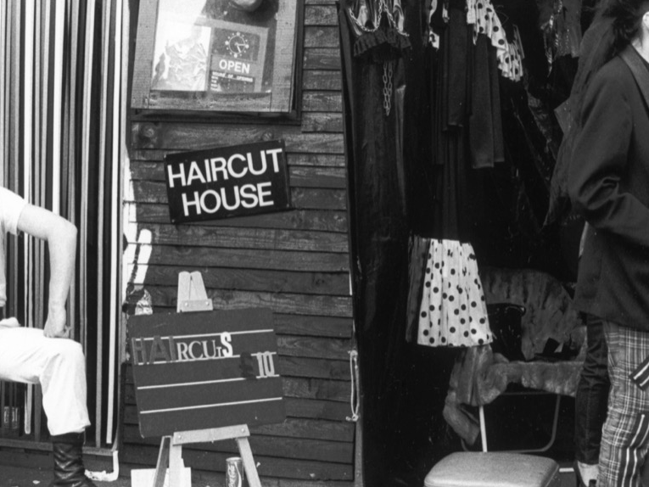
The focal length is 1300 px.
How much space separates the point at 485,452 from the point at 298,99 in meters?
1.88

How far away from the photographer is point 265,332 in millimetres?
5098

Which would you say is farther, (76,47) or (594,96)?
(76,47)

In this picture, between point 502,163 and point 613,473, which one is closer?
point 613,473

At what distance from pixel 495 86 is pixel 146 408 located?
2.32 metres

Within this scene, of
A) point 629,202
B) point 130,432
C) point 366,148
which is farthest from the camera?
point 130,432

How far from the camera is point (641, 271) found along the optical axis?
449cm

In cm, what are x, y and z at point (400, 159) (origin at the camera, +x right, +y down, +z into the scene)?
(33, -36, 561)

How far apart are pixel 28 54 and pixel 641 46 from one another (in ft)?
11.2

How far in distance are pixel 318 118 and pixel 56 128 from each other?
145 centimetres

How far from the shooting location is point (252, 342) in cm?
508

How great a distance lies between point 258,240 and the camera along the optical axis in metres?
6.34

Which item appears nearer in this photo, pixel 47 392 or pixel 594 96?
pixel 594 96

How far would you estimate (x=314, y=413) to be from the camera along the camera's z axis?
20.7 feet

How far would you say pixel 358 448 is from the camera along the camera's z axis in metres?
5.94

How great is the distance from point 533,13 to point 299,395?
2202 mm

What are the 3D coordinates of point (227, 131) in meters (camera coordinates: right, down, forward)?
(-0.47, -0.54, 6.33)

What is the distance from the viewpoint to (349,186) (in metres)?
5.41

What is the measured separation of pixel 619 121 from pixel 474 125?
5.26ft

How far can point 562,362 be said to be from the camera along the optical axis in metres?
6.58

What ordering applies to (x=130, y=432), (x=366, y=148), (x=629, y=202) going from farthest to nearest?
(x=130, y=432) → (x=366, y=148) → (x=629, y=202)

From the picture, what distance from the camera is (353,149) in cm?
542

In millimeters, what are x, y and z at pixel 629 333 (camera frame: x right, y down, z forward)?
(1091, 323, 4620)
